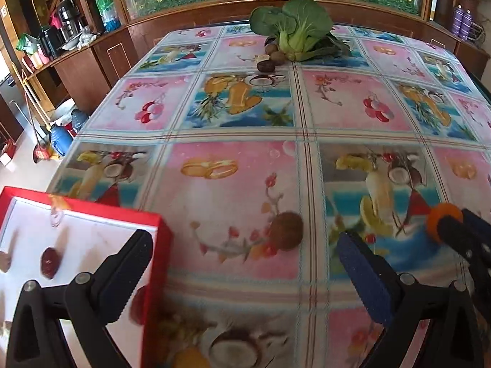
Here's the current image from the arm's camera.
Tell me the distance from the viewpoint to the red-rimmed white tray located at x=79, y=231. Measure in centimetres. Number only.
15.6
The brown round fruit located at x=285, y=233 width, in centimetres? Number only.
2.2
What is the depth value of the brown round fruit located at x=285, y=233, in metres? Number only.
0.136
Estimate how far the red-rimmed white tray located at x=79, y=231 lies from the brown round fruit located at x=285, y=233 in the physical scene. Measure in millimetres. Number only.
179
